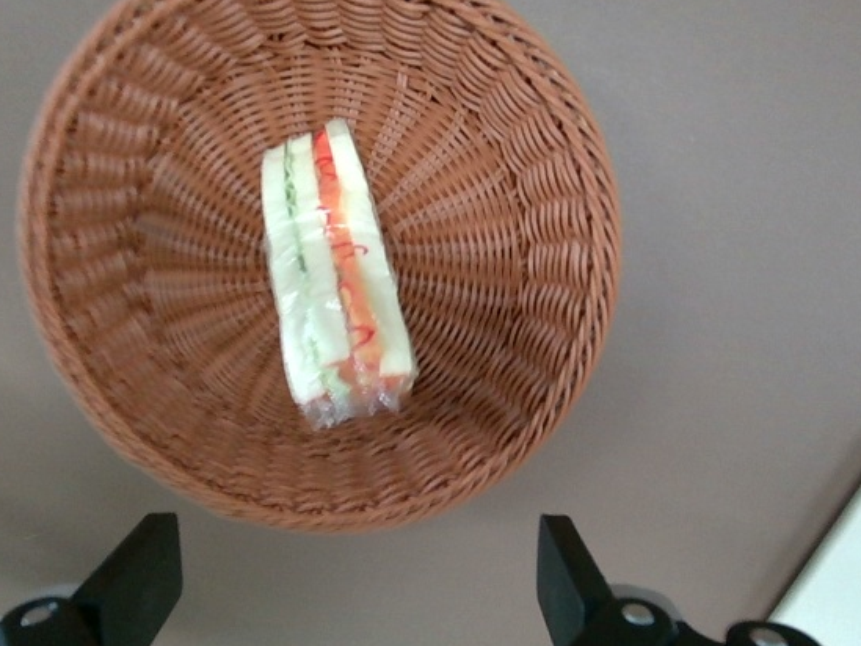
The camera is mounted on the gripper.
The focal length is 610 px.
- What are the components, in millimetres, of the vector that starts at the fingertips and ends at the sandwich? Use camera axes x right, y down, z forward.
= (-22, -72, 98)
